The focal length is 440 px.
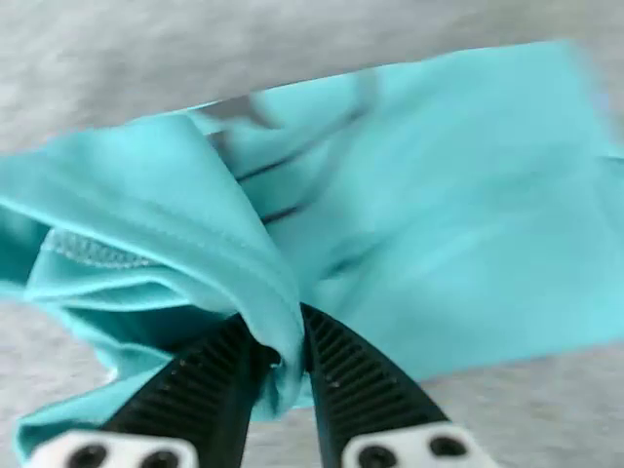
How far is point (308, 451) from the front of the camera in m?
0.23

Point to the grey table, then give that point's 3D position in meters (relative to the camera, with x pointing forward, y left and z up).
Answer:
(118,58), at (0.169, 0.069, 0.065)

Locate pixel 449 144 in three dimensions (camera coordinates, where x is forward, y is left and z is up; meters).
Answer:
(0.164, -0.055, 0.032)

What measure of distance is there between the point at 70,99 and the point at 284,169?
0.09 metres

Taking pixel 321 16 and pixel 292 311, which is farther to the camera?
pixel 321 16

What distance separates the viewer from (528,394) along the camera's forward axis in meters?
0.23

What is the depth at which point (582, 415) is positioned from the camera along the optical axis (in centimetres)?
23.1

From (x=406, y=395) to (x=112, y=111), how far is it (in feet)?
0.49

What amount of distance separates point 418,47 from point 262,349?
12.7cm

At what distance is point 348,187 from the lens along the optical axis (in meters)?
0.17

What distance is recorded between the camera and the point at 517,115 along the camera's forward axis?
0.539ft

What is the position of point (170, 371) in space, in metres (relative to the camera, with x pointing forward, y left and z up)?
(0.096, 0.028, -0.030)

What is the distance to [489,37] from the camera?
0.17 meters

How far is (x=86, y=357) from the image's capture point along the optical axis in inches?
8.11

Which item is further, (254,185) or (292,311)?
(254,185)

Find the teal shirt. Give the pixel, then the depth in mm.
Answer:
[439,224], 167 mm

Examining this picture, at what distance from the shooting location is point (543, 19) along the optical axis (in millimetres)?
170

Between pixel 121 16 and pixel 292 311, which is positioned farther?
pixel 121 16
